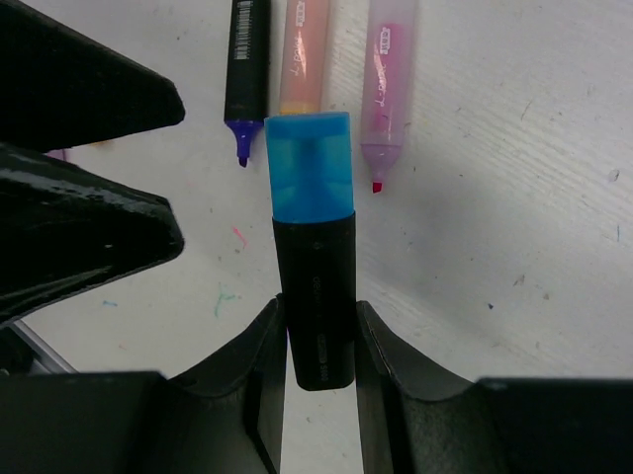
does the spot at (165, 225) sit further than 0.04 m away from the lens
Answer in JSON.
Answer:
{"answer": true}
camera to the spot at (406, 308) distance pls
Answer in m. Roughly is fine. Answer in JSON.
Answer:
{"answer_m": 0.23}
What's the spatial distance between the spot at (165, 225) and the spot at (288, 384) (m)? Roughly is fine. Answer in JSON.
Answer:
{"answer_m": 0.21}
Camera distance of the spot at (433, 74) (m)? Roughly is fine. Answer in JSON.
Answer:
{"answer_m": 0.20}
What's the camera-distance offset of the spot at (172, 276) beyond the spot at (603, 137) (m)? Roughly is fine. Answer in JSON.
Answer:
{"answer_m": 0.10}
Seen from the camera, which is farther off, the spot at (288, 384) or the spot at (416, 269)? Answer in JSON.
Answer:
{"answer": "spot at (288, 384)"}
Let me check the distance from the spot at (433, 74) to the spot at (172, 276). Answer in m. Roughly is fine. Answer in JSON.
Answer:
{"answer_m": 0.22}
